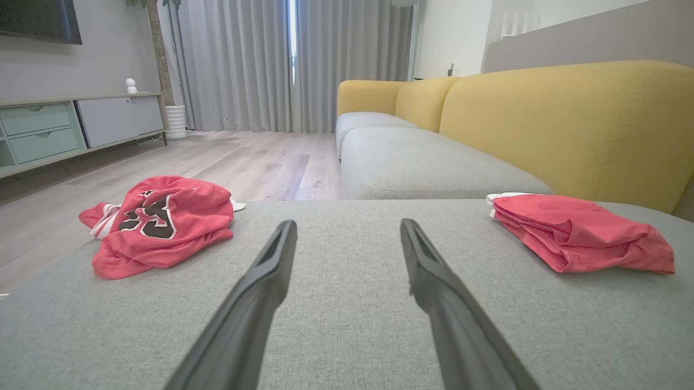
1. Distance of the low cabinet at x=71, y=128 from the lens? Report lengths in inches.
about 62.8 inches
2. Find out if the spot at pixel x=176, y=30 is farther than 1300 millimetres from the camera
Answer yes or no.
yes
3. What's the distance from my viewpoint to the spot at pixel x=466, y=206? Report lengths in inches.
about 18.0 inches
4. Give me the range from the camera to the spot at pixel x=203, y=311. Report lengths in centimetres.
about 22.9 centimetres
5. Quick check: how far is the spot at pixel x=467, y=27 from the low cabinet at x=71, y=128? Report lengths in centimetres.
about 277.6 centimetres
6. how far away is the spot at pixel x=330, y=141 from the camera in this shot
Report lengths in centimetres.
about 306.4 centimetres
